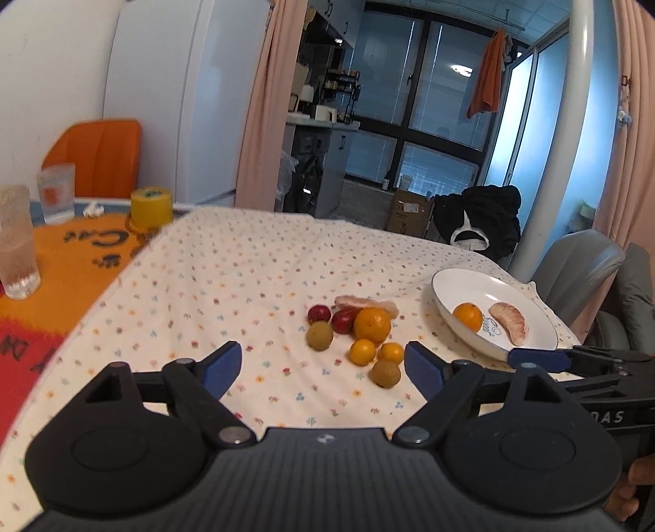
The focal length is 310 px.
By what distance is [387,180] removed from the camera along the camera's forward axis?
110.32 inches

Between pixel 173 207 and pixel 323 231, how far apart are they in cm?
30.0

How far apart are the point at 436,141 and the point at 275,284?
270.9 cm

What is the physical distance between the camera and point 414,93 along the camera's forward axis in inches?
94.23

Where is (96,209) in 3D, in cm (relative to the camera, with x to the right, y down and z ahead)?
(-43.9, -12.4, 45.7)

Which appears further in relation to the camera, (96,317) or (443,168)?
(443,168)

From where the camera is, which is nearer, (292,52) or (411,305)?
(411,305)

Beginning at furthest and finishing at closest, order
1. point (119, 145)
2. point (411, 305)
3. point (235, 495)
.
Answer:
point (119, 145), point (411, 305), point (235, 495)

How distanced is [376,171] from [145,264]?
2.799m

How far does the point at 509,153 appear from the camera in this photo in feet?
5.758

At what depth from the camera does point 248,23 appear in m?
0.827

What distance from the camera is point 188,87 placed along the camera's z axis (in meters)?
0.770

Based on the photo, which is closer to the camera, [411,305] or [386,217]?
[411,305]

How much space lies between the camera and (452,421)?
0.062 m

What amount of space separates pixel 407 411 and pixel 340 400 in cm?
6.2

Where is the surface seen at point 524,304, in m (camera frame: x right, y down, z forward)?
(0.320, 0.049, 0.411)

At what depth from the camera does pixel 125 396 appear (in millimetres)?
67

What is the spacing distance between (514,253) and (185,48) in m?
1.625

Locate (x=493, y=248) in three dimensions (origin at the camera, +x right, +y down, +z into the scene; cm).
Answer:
(75.1, -11.3, 120.1)

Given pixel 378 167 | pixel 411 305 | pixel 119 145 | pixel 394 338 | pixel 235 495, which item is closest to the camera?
pixel 235 495

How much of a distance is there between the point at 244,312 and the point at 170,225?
9.06 inches

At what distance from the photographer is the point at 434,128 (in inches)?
97.76

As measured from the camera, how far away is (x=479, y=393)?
8.2cm
